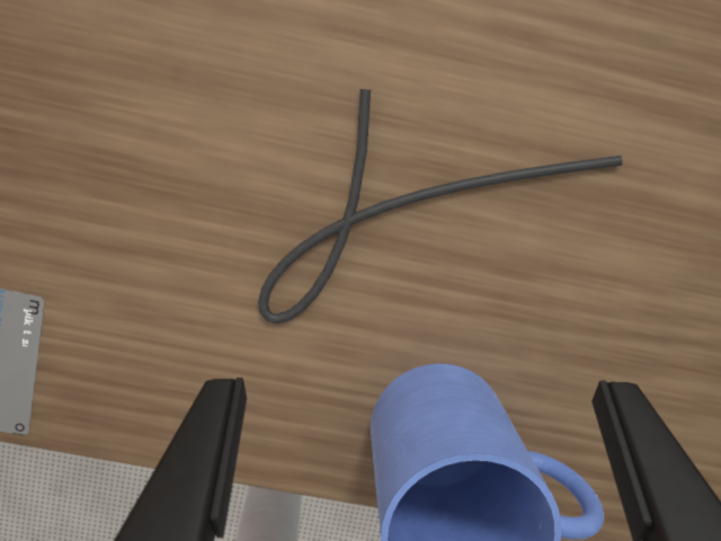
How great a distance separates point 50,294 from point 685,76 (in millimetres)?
368

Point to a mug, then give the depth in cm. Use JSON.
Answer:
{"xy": [464, 494], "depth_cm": 38.7}

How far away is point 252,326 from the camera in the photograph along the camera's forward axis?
1.246 ft

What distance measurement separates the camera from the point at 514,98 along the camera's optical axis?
35.5 cm

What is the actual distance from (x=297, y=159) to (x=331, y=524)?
1.270 m

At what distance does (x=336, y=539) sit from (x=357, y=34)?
4.397 ft

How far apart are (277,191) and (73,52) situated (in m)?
0.126

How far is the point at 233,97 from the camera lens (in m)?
0.351

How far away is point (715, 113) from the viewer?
1.182 feet

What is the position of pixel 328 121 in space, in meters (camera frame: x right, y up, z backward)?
(-0.017, 0.080, -0.355)

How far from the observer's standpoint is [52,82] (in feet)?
1.138

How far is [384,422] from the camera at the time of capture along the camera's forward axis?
0.356 meters

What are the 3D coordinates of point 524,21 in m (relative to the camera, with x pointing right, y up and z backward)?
(0.086, 0.130, -0.347)

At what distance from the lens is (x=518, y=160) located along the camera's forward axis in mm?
363

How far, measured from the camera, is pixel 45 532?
1.450m
